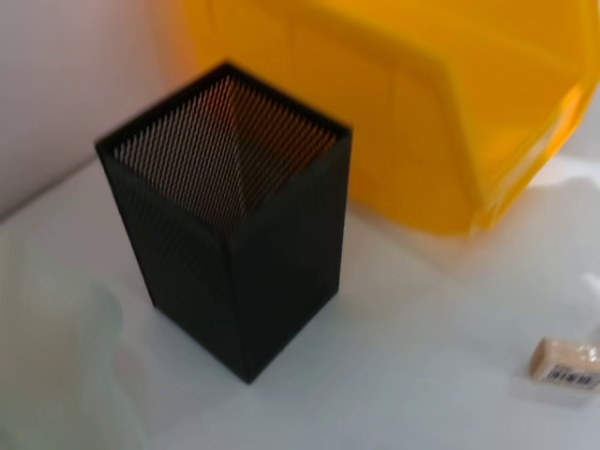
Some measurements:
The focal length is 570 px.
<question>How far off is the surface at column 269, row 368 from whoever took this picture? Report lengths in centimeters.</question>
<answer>~28.2cm</answer>
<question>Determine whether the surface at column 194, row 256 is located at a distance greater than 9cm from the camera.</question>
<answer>yes</answer>
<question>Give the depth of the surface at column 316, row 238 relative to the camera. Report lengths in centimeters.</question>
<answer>~25.0cm</answer>
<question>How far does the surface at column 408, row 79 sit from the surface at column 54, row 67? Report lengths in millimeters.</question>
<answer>~196mm</answer>
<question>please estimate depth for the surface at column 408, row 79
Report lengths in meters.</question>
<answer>~0.259m</answer>
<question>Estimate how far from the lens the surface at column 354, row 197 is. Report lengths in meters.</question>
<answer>~0.352m</answer>
